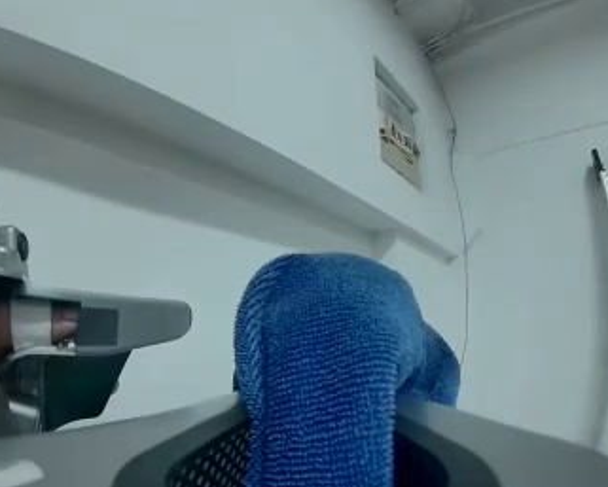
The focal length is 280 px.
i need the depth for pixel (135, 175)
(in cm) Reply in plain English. The distance from the camera to pixel (135, 175) is 57 cm.
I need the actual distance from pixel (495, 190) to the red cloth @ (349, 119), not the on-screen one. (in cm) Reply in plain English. I can't find the red cloth in this picture.
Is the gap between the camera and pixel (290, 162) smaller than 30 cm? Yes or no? No
